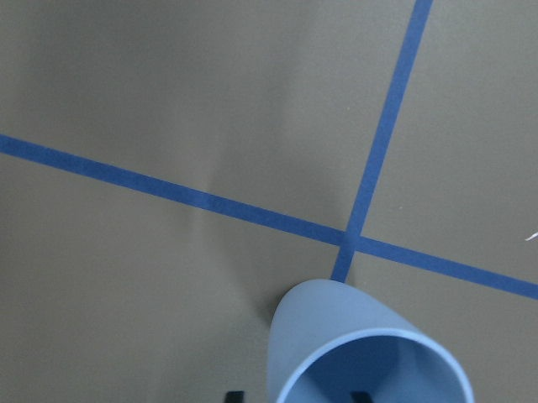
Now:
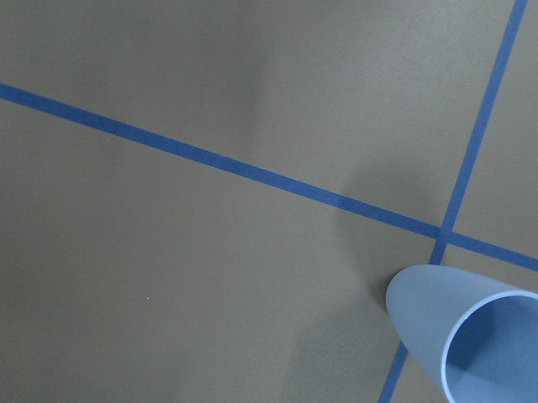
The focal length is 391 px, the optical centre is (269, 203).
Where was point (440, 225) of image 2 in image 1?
[344, 229]
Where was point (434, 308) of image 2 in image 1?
[288, 356]
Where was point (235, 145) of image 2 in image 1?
[64, 133]
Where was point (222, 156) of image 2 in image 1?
[47, 148]
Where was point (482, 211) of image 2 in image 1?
[400, 209]
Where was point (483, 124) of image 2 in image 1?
[398, 96]
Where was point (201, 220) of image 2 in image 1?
[28, 230]
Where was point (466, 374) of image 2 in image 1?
out of view
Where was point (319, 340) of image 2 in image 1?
[193, 373]
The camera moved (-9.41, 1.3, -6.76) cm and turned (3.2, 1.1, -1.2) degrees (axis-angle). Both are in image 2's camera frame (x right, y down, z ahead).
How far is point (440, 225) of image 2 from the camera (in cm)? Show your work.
Same point in image 1: (344, 229)
Lens distortion: small
Corrected for the turn = (344, 229) rotated by (-3.2, -1.1, 1.2) degrees = (336, 252)
Parallax in x = 336 - 440 = -104 px
Pixels from centre = 336 - 269 = 67 px
Depth = (focal length · move right - pixels from centre · move ahead) / parallax = (391 · (-9.41) - 67 · (-6.76)) / (-104) = (-3679.31 - (-452.92)) / (-104) = -3226.39 / (-104) = 31.0 cm
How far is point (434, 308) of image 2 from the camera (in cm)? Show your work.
Same point in image 1: (288, 356)
Lens distortion: small
Corrected for the turn = (288, 356) rotated by (-3.2, -1.1, 1.2) degrees = (277, 382)
Parallax in x = 277 - 434 = -157 px
Pixels from centre = 277 - 269 = 8 px
Depth = (focal length · move right - pixels from centre · move ahead) / parallax = (391 · (-9.41) - 8 · (-6.76)) / (-157) = (-3679.31 - (-54.08)) / (-157) = -3625.23 / (-157) = 23.1 cm
